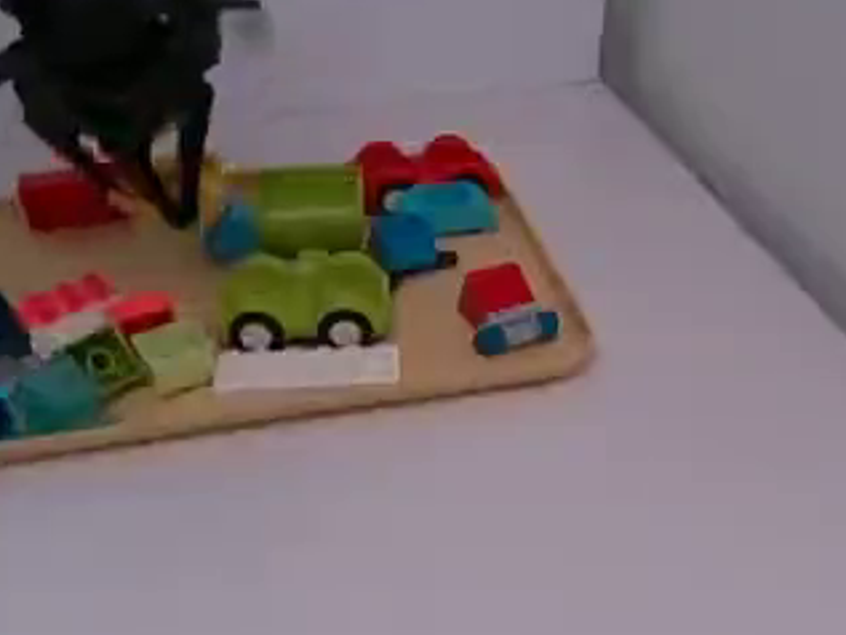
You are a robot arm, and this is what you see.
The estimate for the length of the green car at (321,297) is 9 cm.
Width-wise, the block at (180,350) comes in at 3 cm.
